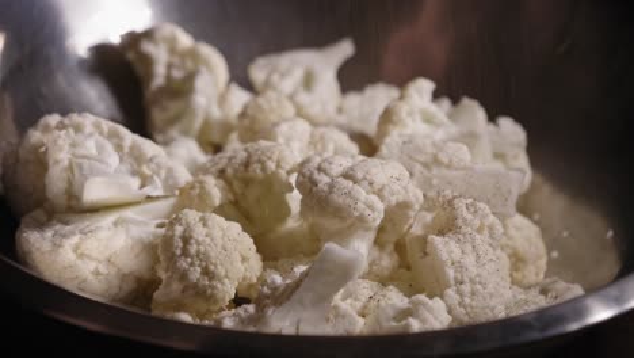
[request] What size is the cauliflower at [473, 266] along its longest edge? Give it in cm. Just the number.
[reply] 5.0
